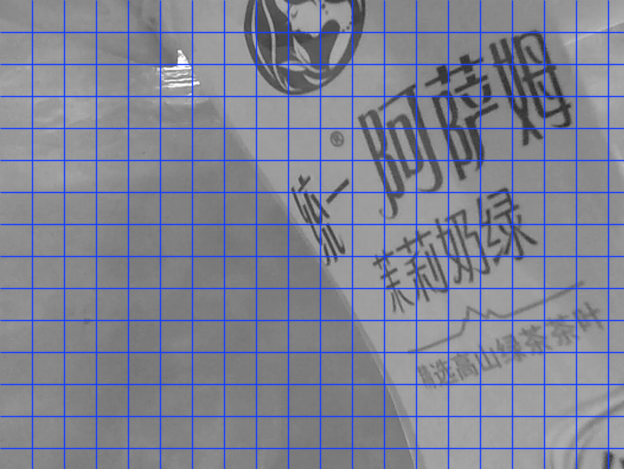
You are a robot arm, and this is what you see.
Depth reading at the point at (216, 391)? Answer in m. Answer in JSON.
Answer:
{"result_m": 0.106}
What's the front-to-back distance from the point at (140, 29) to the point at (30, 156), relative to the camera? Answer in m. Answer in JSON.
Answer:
{"result_m": 0.044}
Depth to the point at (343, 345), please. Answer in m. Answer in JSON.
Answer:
{"result_m": 0.111}
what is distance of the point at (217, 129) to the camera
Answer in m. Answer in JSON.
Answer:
{"result_m": 0.123}
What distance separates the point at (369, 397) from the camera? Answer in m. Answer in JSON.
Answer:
{"result_m": 0.109}
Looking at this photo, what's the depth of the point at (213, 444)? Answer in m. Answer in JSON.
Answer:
{"result_m": 0.103}
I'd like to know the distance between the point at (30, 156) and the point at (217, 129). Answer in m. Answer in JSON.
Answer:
{"result_m": 0.045}
